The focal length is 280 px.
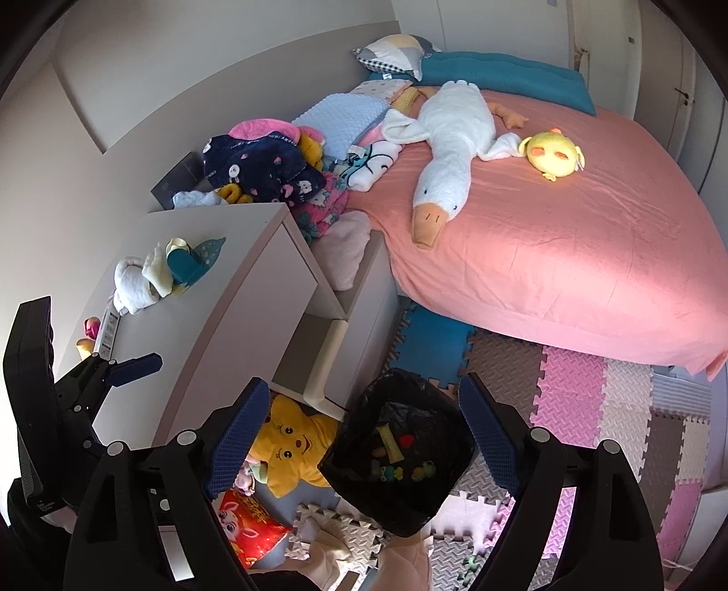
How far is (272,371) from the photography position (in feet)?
1.365

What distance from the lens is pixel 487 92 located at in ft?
3.616

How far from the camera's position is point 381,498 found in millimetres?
668

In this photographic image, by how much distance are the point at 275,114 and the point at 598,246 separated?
1149 millimetres

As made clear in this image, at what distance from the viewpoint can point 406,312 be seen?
108.2cm

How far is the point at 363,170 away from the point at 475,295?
490 mm

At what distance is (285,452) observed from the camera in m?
0.778

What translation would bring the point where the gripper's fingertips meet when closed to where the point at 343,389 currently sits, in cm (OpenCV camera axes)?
(-5.3, 17.8, 56.0)

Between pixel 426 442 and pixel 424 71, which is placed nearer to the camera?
pixel 426 442

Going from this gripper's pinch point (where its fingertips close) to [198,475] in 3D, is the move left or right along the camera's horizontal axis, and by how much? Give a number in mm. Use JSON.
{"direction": "left", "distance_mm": 46}

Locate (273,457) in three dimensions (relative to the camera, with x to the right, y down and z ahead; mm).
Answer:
(-287, 483, 759)

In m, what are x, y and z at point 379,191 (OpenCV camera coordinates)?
(0.045, -0.323, 0.744)

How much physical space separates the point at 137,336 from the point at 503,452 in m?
0.431

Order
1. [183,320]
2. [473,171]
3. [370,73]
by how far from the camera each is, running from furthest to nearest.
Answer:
[370,73] → [473,171] → [183,320]

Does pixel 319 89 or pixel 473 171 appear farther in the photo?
pixel 319 89

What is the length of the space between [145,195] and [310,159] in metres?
0.451

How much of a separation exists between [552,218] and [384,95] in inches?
37.28

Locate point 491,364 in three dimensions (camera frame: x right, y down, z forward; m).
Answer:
(0.445, 0.206, 0.887)

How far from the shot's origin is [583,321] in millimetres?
650

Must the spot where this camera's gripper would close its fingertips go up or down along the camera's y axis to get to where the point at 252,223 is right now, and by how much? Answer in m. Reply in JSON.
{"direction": "up", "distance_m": 0.149}

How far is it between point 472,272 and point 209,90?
95.4cm

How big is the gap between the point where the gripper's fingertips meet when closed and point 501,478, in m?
0.078

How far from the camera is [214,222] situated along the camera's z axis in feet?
1.262

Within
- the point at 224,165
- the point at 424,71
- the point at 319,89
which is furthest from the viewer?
the point at 424,71

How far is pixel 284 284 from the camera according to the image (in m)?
0.405

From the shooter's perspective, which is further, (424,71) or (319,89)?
(424,71)

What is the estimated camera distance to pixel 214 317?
0.946 feet
